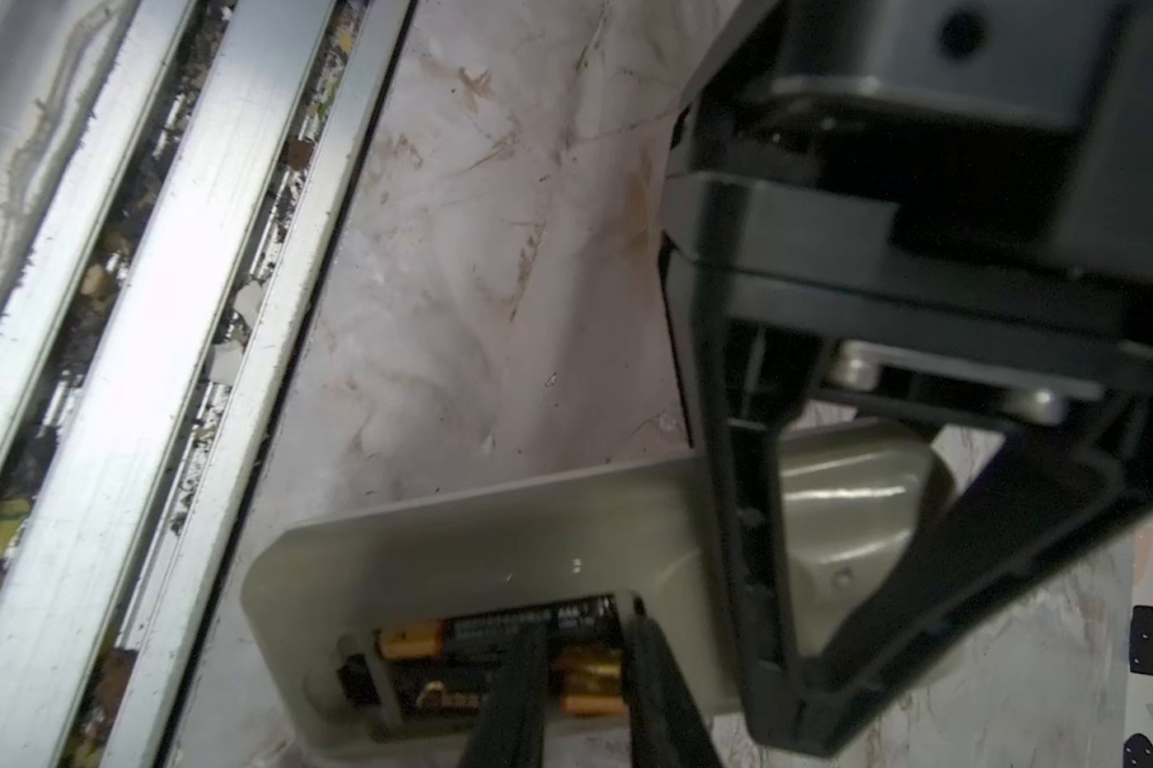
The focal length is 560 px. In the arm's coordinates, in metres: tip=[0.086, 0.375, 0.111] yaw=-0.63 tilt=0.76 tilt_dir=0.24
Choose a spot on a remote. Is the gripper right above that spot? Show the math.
Remote: pixel (480, 540)
Spot straight below the gripper: (577, 648)
Offset right in the picture ~ -0.015 m
Offset up in the picture ~ 0.017 m
Picture right, in the arm's axes = (cos(yaw), sin(yaw)) = (cos(-0.63), sin(-0.63)) = (0.808, -0.589)
Picture up, in the arm's axes = (-sin(yaw), cos(yaw)) = (0.589, 0.808)
Move = offset right * picture right + offset up * picture up = -0.015 * (0.808, -0.589) + 0.017 * (0.589, 0.808) = (-0.002, 0.023) m
Target = tip + move = (0.086, 0.375) + (-0.002, 0.023) = (0.084, 0.398) m
Length of the move = sqrt((-0.002)**2 + 0.023**2) = 0.023 m
Lined up (within 0.02 m)? 0.023 >= 0.02, so no
